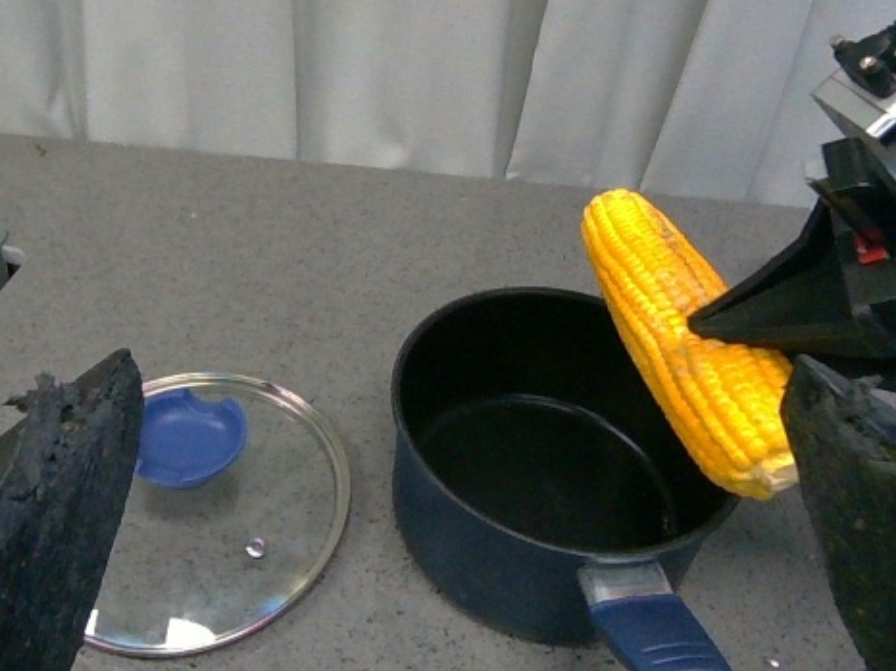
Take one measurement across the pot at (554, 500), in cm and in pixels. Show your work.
Real size ≈ 17.6 cm
Opposite edges: (562, 290), (566, 642)
Apparent size = √((566 - 562)² + (642 - 290)²) = 352 px
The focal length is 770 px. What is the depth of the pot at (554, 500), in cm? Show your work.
Distance = focal length · real size / apparent size = 770 · 17.6 / 352 = 38.5 cm
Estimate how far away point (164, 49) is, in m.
0.68
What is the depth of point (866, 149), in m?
0.23
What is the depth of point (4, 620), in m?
0.07
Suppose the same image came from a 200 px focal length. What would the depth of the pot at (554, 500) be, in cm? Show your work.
Distance = focal length · real size / apparent size = 200 · 17.6 / 352 = 10.0 cm
